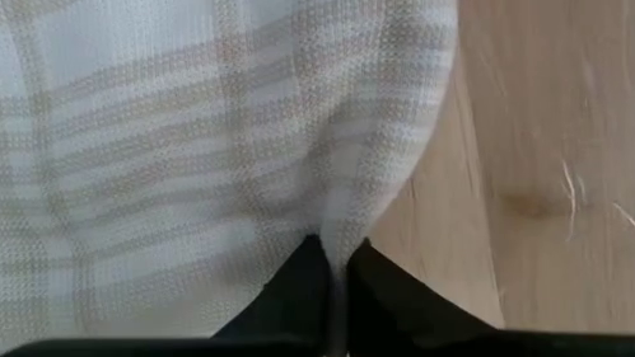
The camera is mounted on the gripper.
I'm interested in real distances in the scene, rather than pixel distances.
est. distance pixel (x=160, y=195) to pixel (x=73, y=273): 1.3 in
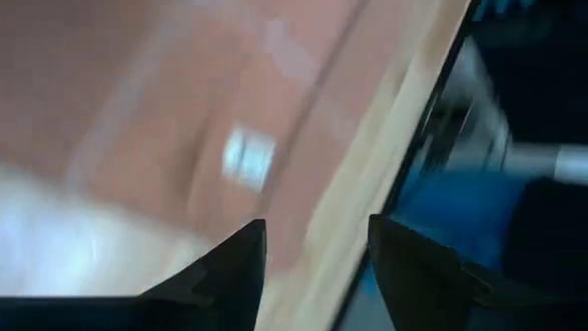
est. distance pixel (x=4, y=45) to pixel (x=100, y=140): 2.4 in
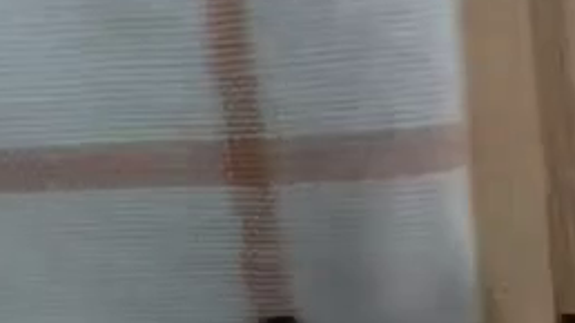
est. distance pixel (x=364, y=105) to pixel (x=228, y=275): 1.3 in
